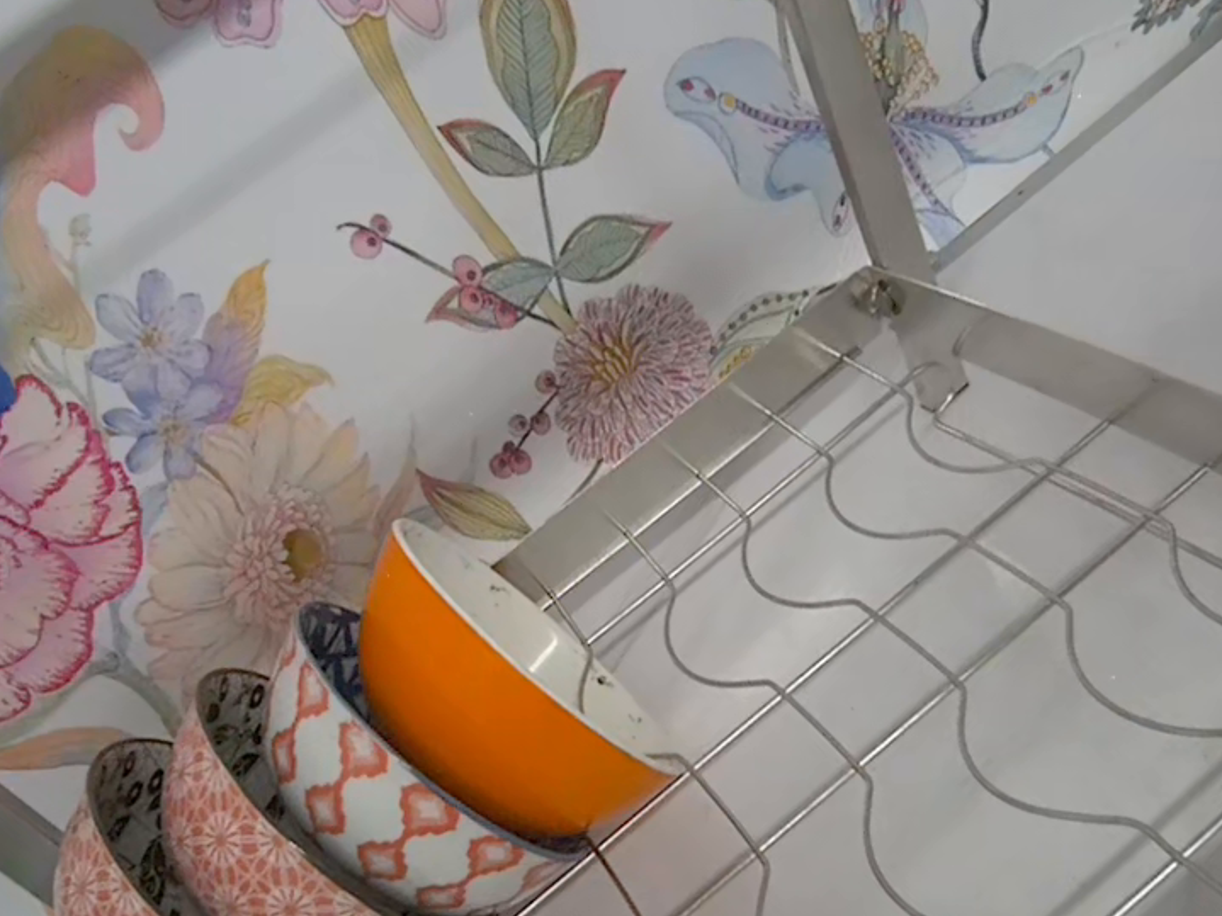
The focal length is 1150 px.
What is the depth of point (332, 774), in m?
0.310
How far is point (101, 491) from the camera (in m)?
0.487
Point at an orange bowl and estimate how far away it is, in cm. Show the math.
Position in the image: (498, 690)
Endpoints: (369, 594), (630, 812)
Apparent span = √((630 − 369)² + (812 − 594)²) = 340 px
Real span ≈ 9.4 cm
Distance from the camera = focal length × real span / apparent span = 1150 × 9.4 / 340 = 31.8 cm
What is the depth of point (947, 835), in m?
0.349
